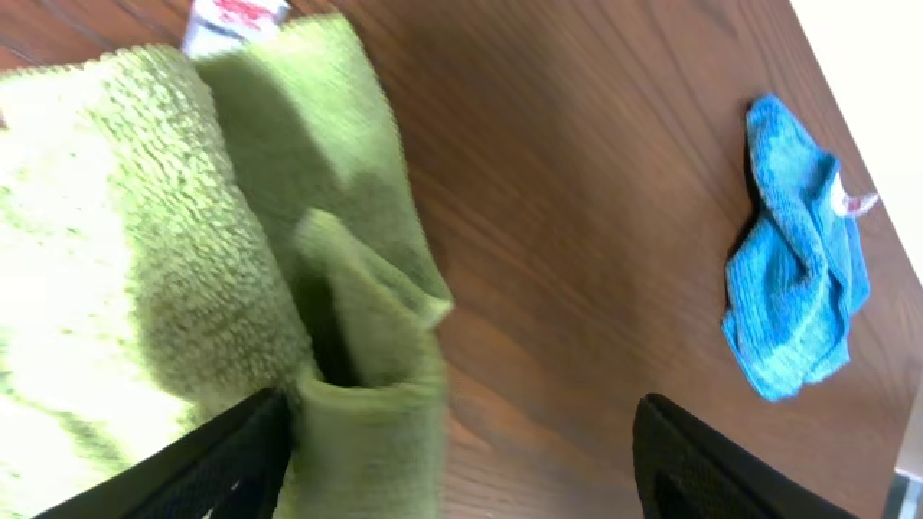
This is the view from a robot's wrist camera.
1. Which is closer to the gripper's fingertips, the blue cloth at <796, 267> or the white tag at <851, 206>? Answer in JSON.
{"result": "blue cloth"}
